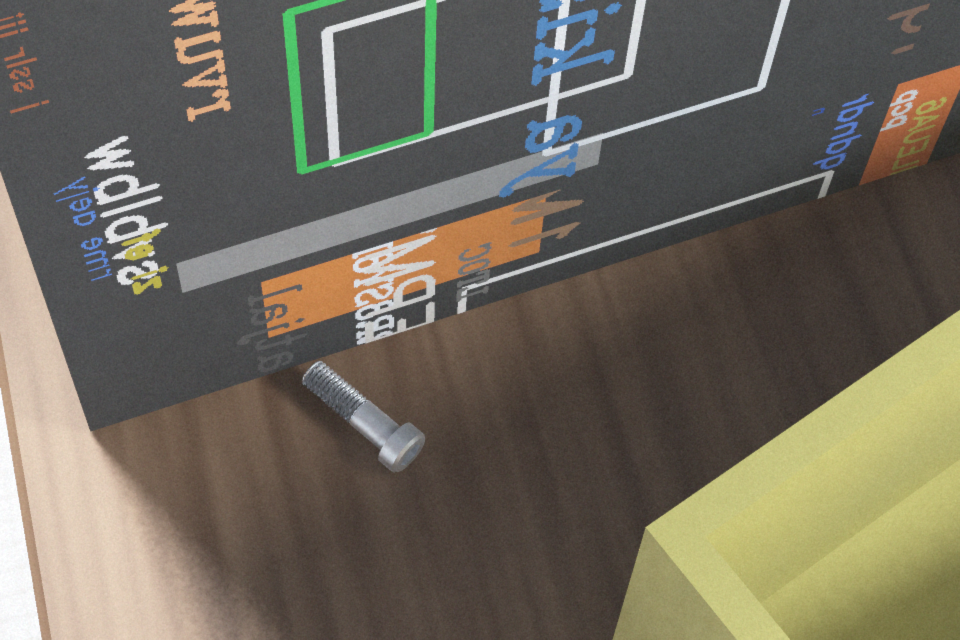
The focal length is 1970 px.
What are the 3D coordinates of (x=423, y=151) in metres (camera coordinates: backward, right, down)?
(-0.331, -0.010, -0.028)

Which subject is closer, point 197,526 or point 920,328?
point 197,526

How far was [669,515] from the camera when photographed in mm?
292

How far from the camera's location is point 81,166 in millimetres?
299

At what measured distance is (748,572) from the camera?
332mm

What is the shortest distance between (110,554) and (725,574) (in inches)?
5.12

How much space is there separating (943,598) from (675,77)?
0.109 metres

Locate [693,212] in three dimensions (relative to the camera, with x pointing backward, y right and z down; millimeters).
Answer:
(-389, 42, -21)

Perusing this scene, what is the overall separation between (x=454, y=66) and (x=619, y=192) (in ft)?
0.221

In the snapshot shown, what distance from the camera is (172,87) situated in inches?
11.40

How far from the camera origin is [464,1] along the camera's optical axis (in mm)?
298

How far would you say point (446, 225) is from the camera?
357 mm

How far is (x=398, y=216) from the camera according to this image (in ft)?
1.140

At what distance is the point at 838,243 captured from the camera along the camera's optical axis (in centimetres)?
40.1

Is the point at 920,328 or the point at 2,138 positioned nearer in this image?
the point at 2,138
